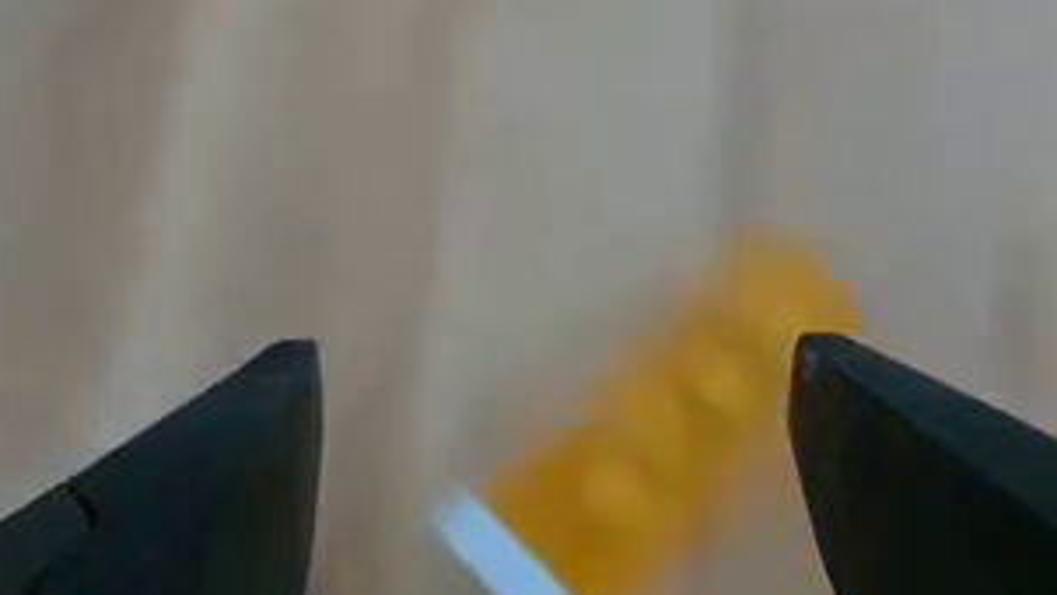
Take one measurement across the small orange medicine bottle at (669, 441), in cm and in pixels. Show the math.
Actual size ≈ 2.6 cm
Opposite edges: (607, 372), (726, 505)
Apparent size = √((726 - 607)² + (505 - 372)²) = 178 px
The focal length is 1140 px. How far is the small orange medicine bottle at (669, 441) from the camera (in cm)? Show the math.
Depth = focal length × actual size / apparent size = 1140 × 2.6 / 178 = 16.7 cm
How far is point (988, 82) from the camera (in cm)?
18.0
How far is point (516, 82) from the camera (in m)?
0.182
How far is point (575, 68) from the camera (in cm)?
18.2
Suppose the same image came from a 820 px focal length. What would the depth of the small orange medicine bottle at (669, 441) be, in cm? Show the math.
Depth = focal length × actual size / apparent size = 820 × 2.6 / 178 = 12.0 cm
